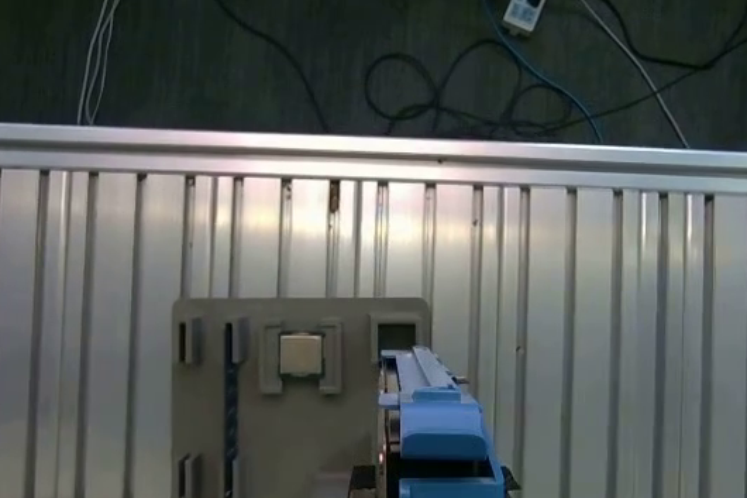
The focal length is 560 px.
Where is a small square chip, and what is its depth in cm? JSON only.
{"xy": [298, 354], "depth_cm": 43.9}
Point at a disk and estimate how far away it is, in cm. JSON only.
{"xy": [429, 402], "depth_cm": 12.9}
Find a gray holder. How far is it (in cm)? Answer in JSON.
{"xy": [310, 439], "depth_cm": 45.0}
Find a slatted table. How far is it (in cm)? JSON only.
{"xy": [619, 354], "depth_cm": 46.8}
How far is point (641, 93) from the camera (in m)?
1.336
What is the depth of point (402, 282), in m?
0.464
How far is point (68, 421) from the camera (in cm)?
45.1
